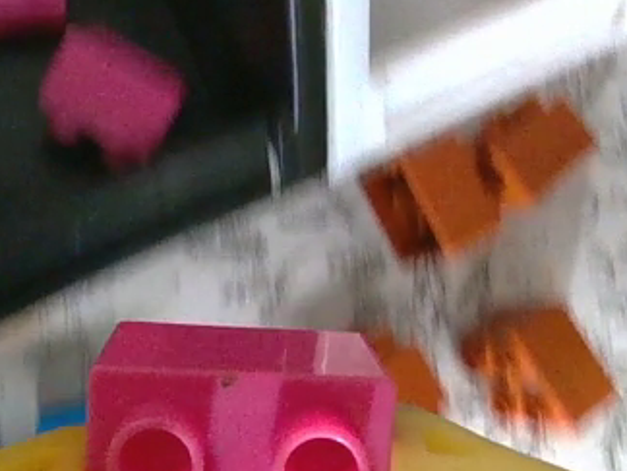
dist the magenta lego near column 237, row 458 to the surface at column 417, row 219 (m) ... 0.166
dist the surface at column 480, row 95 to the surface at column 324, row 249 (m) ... 0.064
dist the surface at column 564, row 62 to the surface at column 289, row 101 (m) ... 0.098
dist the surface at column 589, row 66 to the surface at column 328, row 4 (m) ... 0.142
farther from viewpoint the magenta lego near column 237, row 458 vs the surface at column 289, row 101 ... surface at column 289, row 101
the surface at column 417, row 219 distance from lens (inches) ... 9.1
